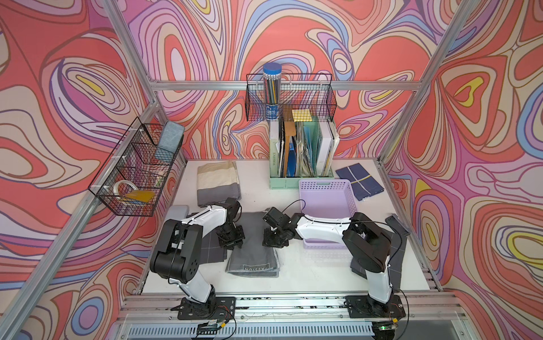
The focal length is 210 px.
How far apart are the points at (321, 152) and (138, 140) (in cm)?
78.6
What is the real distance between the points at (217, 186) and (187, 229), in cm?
58.8
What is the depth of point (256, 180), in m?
1.124
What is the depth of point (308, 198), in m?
1.066
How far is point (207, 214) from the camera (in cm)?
60.0
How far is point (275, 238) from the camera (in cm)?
78.5
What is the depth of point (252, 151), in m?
1.224
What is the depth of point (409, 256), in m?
0.864
